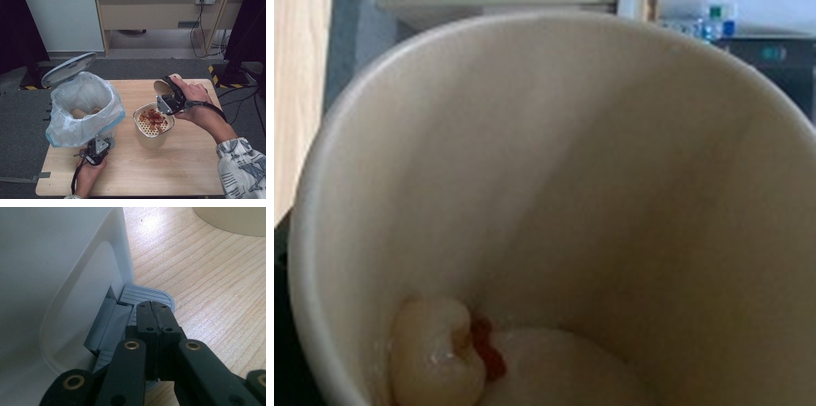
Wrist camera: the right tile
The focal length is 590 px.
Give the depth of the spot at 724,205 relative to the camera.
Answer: 10.3 cm.
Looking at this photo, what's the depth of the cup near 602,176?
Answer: 12.6 cm.
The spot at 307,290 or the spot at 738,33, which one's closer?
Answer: The spot at 307,290.
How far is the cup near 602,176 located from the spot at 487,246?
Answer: 3.1 cm.
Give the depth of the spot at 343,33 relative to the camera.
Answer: 144.7 cm.
